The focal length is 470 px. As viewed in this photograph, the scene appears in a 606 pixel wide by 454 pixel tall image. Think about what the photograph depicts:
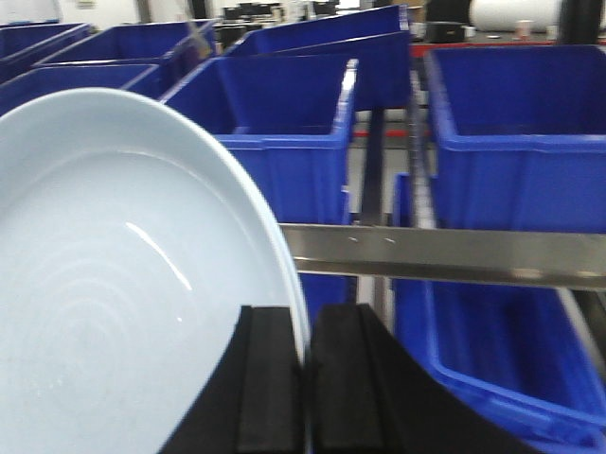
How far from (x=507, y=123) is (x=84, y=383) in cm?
106.7

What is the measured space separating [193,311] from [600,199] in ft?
2.180

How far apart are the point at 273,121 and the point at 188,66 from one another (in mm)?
335

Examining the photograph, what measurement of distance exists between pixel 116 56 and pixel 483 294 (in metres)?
1.382

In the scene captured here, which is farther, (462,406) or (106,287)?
(106,287)

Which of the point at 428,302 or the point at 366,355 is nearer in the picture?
the point at 366,355

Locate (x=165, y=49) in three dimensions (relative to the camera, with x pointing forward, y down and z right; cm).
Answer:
(159.7, -54.8, -46.3)

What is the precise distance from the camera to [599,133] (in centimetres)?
91.0

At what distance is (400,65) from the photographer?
3.577 feet

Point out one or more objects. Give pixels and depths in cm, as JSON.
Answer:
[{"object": "pale blue-white plate", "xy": [115, 285], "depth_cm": 18.0}]

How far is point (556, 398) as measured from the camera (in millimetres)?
901

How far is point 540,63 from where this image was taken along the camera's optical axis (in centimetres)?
99.3

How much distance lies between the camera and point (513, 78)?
1017 millimetres

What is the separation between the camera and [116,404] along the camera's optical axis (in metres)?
0.176

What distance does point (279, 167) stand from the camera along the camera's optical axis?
0.714m

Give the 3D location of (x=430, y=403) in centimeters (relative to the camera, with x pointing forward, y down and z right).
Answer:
(7.7, 3.1, 2.1)

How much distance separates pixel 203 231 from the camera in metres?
0.172

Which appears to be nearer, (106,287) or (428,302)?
(106,287)
